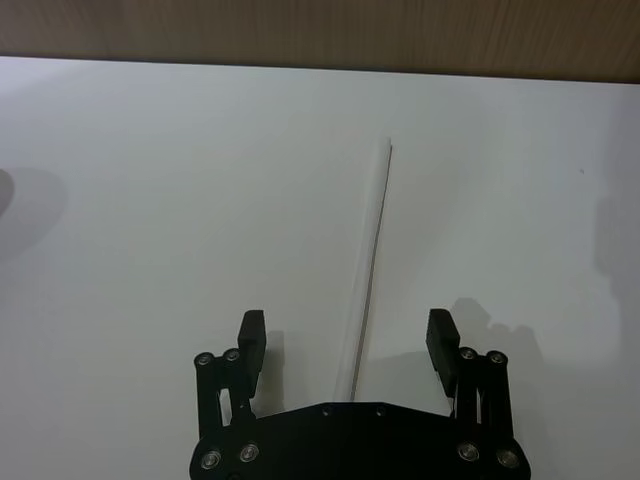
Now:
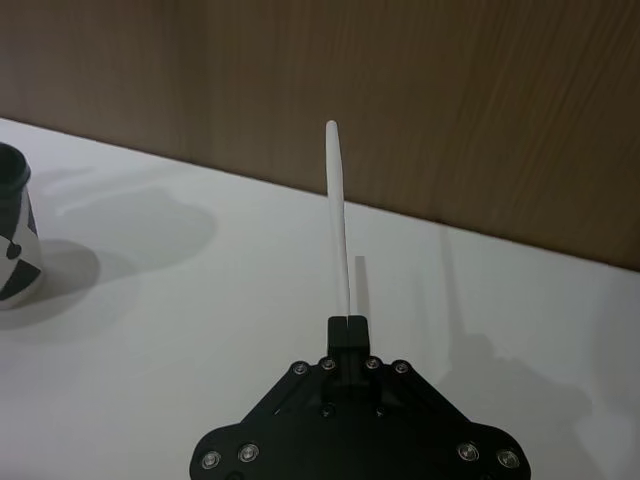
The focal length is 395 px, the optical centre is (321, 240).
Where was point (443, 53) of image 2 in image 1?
out of view
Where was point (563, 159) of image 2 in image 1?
[561, 18]
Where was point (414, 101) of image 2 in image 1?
out of view
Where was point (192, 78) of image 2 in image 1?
out of view
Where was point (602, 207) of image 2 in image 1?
[608, 73]
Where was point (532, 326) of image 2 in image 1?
[541, 207]
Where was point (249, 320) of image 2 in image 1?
[220, 241]
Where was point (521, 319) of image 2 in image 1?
[528, 201]
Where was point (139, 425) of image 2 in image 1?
[104, 367]
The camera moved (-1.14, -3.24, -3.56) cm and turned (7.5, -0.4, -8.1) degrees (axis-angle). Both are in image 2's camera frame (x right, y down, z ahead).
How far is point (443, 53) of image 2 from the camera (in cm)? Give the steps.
Same point in image 1: out of view, so can't triangulate
Estimated depth ≈ 33.7 cm
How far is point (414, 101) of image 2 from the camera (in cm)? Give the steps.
Same point in image 1: out of view, so can't triangulate
Estimated depth ≈ 36.8 cm
